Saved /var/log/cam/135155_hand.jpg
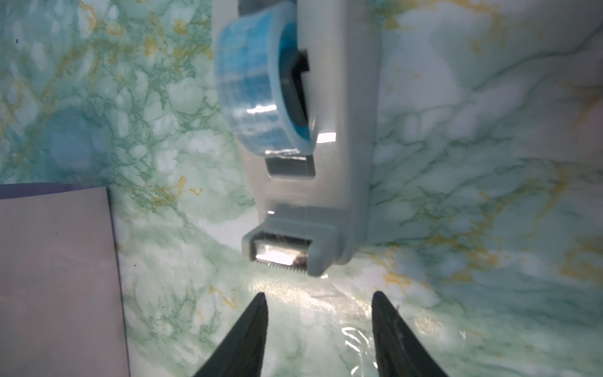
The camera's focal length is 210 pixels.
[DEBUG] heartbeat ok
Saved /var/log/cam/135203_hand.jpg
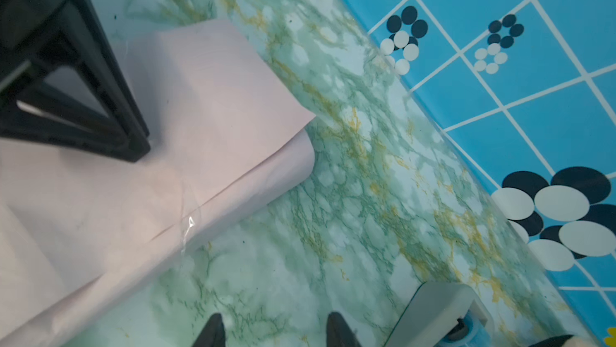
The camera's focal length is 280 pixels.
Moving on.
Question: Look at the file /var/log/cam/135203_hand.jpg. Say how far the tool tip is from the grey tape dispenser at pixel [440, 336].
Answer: It measures 24.8 cm.

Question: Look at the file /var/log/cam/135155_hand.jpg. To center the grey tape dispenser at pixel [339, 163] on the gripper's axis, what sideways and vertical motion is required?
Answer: Move the gripper 0.9 cm right and 5.9 cm up.

